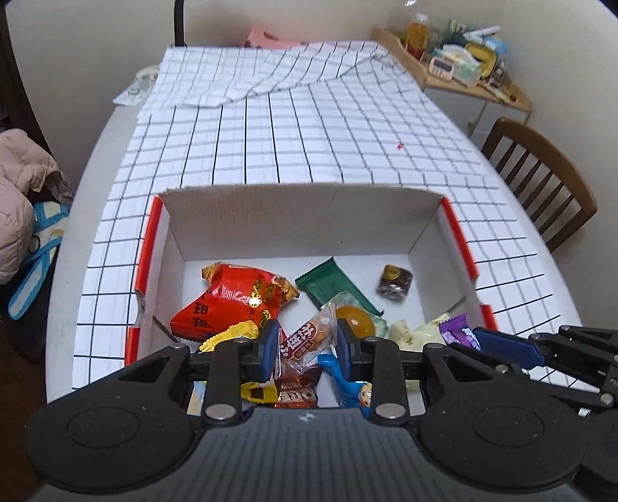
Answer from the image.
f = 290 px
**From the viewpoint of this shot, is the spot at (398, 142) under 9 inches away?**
nope

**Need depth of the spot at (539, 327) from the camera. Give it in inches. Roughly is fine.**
12

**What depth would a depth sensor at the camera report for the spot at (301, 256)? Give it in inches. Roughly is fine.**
13

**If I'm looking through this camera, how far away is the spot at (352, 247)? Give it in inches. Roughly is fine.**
13

